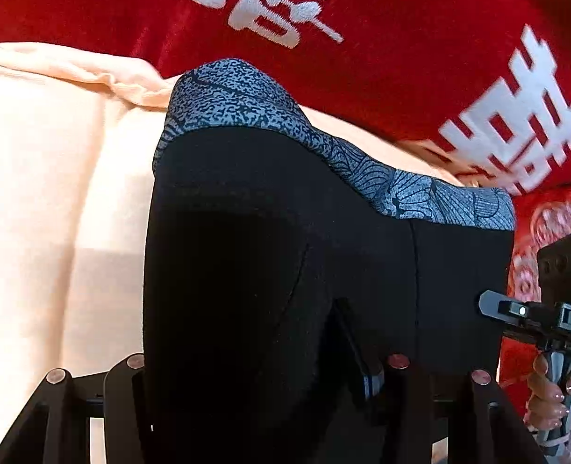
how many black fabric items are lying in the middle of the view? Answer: just one
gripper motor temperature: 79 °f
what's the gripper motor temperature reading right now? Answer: the gripper motor is reading 79 °f.
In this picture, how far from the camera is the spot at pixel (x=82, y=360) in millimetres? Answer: The camera is 167 mm from the spot at pixel (x=82, y=360).
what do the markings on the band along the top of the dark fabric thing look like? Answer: it's blue-grey with lots of thin, dark, wavy lines that look a bit like cracks.
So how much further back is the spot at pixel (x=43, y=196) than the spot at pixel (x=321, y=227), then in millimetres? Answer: 68 mm more distance.
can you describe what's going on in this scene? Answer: a dark fabric item with a patterned band along its top edge fills most of the view, lying over a cream cloth. behind that is red fabric with pale designs on it. dark gripper parts show along the bottom, and there's a metallic piece at the right edge.
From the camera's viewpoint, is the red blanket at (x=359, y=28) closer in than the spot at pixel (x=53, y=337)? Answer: no
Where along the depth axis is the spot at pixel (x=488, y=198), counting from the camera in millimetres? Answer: Its depth is about 179 mm.
